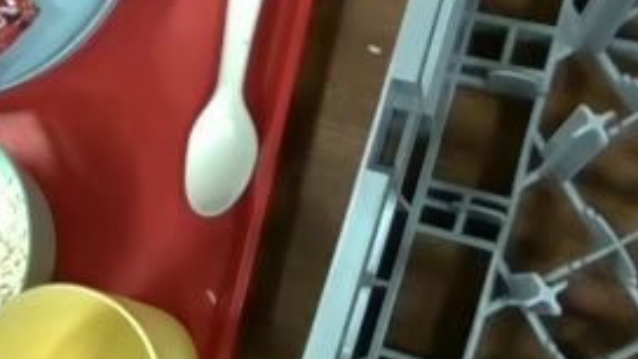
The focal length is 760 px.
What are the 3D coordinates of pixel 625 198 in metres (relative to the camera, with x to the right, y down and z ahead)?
(0.120, 0.008, 0.319)

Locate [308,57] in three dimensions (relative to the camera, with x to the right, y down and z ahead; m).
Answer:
(-0.006, -0.055, 0.347)

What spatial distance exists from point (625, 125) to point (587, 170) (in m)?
0.031

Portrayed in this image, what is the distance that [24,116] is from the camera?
1.197 feet

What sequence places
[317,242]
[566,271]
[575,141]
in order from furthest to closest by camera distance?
[317,242] > [566,271] > [575,141]

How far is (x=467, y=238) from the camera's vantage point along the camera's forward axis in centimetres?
31.2

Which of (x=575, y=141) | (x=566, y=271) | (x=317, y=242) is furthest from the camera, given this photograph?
(x=317, y=242)

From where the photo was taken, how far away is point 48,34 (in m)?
0.364

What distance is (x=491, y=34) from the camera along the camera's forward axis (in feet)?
1.080

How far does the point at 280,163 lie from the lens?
1.122 ft

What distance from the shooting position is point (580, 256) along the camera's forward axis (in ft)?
1.034

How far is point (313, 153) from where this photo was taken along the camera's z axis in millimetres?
341

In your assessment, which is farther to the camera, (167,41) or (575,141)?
(167,41)

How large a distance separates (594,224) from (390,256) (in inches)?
3.07

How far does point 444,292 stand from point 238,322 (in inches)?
3.45

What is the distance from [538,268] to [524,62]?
0.085 metres

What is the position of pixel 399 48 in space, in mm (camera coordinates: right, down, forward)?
(24, -40, 240)

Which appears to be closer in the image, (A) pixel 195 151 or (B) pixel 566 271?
(B) pixel 566 271

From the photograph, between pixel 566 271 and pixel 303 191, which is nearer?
pixel 566 271

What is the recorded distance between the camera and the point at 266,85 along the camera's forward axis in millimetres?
344

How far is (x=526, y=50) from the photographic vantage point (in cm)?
32.7

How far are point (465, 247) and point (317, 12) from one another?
0.123 meters

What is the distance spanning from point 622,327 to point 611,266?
0.024m
